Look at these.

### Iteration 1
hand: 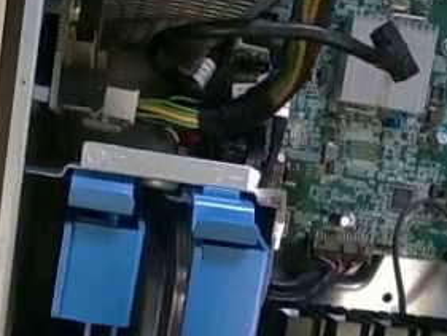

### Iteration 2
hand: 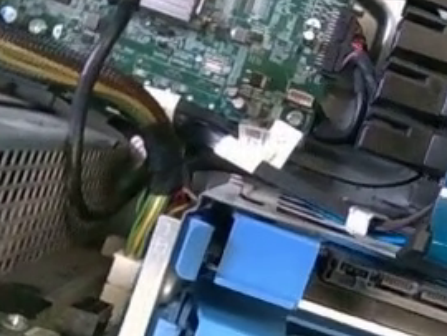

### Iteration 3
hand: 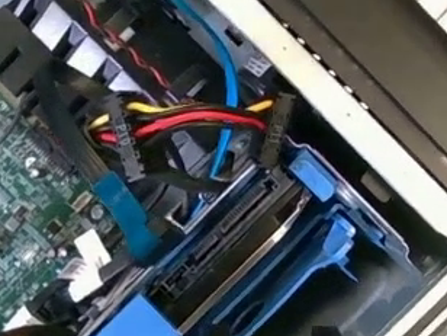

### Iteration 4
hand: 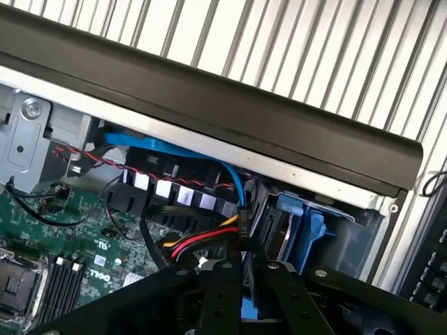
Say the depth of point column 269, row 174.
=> ~6.5 in
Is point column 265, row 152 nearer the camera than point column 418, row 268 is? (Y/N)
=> Y
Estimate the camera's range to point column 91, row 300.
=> ~13.4 in
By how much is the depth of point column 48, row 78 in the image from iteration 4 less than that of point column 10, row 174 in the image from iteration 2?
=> 1.9 in
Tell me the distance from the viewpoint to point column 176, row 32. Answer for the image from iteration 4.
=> ~13.1 in
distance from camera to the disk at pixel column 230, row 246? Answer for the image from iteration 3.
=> ~7.9 in
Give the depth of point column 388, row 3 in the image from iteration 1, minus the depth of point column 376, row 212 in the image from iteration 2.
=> 3.0 in
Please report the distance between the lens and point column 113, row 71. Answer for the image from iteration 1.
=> ~11.7 in
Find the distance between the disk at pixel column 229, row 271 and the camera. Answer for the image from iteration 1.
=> ~6.7 in
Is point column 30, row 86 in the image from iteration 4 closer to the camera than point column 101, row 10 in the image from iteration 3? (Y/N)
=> Y
